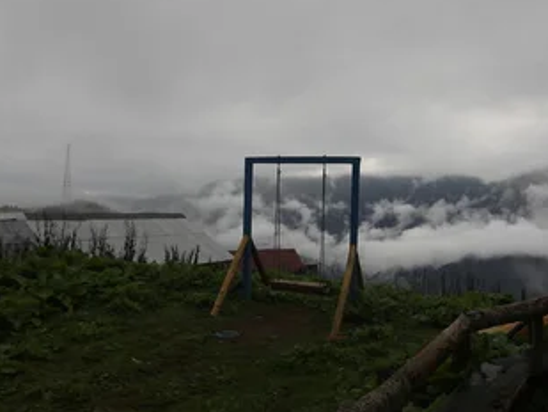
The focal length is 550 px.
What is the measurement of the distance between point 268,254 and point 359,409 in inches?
1489

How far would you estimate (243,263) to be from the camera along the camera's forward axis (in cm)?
1076

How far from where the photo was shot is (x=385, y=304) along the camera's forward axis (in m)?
9.80

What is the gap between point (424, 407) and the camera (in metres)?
5.08

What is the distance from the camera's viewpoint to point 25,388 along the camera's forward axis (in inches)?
247

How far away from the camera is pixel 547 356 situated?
236 inches

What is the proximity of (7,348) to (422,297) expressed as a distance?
722cm

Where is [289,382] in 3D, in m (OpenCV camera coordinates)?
(0.21, 2.02, 6.36)

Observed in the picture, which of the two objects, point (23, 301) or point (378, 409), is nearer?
point (378, 409)

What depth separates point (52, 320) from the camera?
8890 millimetres

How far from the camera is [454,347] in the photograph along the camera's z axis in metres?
4.65

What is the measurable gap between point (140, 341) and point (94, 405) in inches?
89.3

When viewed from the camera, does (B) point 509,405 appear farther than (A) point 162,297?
No

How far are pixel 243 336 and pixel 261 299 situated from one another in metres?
2.34

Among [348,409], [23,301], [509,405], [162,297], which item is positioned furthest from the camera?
[162,297]

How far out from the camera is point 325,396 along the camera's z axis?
18.9ft

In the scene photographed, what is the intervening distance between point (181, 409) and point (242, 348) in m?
2.19

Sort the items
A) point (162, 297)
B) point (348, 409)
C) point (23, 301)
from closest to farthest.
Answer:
point (348, 409)
point (23, 301)
point (162, 297)

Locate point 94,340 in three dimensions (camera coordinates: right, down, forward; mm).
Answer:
(-2459, 1874, 8132)

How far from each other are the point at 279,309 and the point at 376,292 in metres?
2.22

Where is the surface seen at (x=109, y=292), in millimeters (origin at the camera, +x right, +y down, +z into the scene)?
(-2829, 1503, 10104)

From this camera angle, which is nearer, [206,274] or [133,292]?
[133,292]

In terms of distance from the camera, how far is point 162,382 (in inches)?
254
